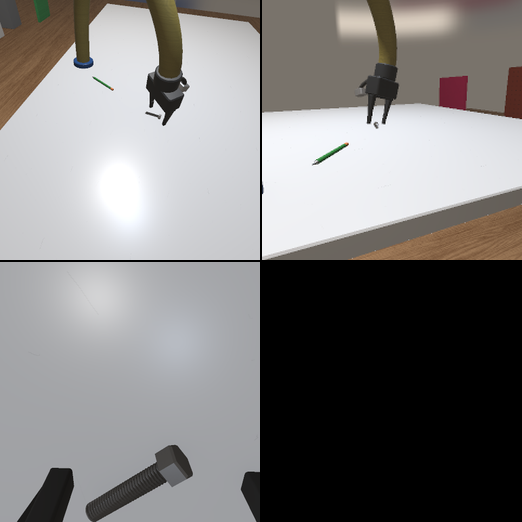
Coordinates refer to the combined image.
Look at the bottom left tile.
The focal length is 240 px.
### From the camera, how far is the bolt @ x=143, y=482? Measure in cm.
10.9 centimeters

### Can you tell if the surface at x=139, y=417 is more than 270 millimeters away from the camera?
nope

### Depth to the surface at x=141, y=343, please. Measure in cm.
10.4 centimeters

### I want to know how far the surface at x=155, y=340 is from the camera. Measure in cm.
10.2 centimeters

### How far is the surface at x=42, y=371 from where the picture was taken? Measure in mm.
117 millimeters

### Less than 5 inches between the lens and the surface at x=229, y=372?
yep

